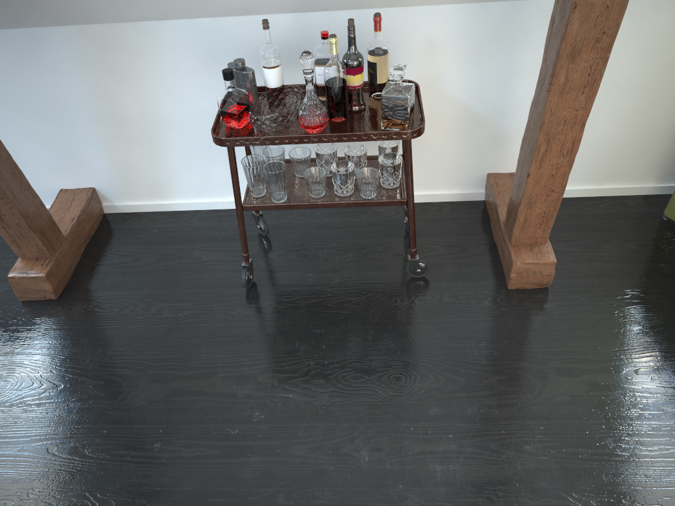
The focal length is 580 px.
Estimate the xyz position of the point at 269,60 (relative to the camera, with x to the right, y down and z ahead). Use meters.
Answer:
(-0.24, -0.69, 2.11)

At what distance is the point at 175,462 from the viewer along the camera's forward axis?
1.94m

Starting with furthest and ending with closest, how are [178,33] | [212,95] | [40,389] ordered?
[212,95] → [178,33] → [40,389]

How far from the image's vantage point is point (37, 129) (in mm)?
2693

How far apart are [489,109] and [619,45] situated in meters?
0.55

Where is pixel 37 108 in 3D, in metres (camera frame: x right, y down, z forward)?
(-1.35, -0.65, 2.62)

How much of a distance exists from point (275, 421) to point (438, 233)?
3.88ft

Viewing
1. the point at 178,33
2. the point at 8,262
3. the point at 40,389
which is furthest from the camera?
the point at 8,262

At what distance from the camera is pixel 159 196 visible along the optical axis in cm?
293

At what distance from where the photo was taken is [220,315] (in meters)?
2.42

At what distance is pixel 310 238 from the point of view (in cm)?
274

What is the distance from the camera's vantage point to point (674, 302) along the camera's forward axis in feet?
7.58

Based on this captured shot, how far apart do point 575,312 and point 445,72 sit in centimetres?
111

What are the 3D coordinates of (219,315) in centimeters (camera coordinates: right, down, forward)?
(-49, 26, 242)

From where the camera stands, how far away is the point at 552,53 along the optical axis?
177cm

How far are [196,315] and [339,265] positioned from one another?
2.14 feet

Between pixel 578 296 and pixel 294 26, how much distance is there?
1579 millimetres

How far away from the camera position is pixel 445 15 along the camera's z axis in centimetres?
229

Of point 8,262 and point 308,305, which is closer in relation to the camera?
point 308,305

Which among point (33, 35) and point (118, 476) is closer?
point (118, 476)

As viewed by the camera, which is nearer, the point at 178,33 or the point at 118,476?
the point at 118,476

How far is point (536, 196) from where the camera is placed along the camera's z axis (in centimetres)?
218

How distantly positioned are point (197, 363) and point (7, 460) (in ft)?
2.29
